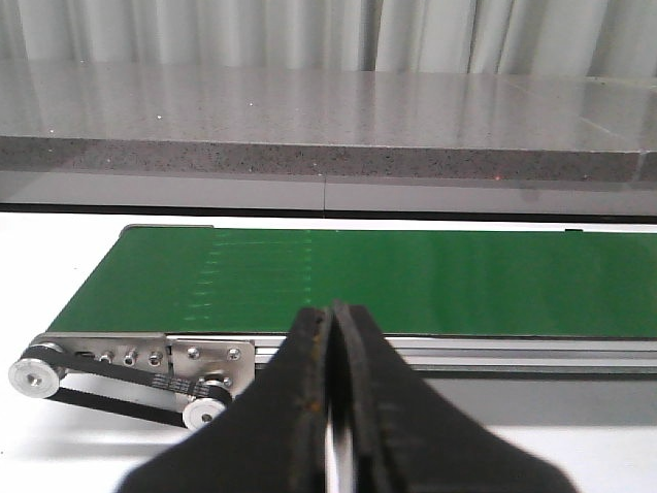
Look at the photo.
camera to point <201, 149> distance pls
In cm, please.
around 59.0 cm

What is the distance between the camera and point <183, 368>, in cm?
around 31.2 cm

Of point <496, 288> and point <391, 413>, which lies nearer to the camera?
point <391, 413>

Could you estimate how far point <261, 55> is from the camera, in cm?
around 105.0 cm

